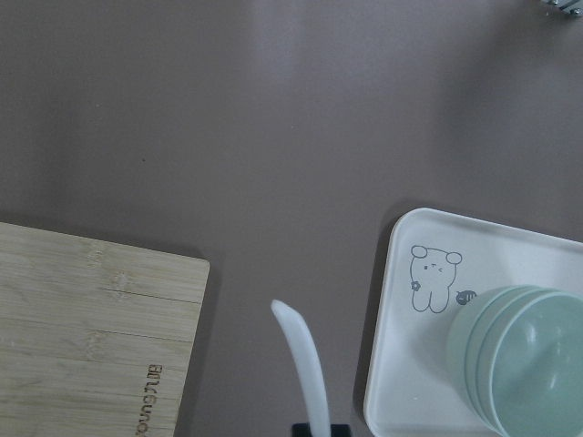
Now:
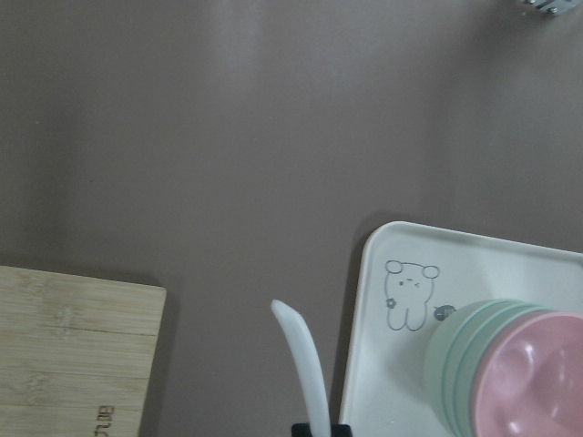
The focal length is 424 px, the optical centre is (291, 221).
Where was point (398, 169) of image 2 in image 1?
[425, 159]
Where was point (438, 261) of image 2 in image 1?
[461, 248]
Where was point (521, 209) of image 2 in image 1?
[542, 202]
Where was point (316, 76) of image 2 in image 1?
[350, 69]
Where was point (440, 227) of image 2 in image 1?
[464, 215]
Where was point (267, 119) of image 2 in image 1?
[304, 109]
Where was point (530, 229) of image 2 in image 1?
[550, 221]
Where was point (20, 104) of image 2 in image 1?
[85, 88]
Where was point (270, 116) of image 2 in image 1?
[306, 106]
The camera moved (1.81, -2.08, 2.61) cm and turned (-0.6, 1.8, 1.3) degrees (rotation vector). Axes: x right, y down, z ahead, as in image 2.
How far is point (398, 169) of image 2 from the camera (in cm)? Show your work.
In image 1: (425, 159)
Lens distortion: small
With the camera's turn undone = (425, 159) rotated by (0.6, -1.8, -1.3) degrees = (409, 152)
Shift in y = 152 - 169 = -17 px
Pixels from centre = 152 - 221 = -69 px
Depth = (focal length × move down - pixels from centre × move ahead) / shift = (424 × (-2.08) - (-69) × 2.61) / (-17) = (-881.92 - (-180.09)) / (-17) = -701.83 / (-17) = 41.3 cm
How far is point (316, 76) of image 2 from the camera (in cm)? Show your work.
In image 1: (350, 69)
Lens distortion: small
With the camera's turn undone = (350, 69) rotated by (0.6, -1.8, -1.3) degrees = (333, 63)
Shift in x = 333 - 316 = 17 px
Pixels from centre = 333 - 291 = 42 px
Depth = (focal length × move right - pixels from centre × move ahead) / shift = (424 × 1.81 - 42 × 2.61) / 17 = (767.44 - 109.62) / 17 = 657.82 / 17 = 38.7 cm
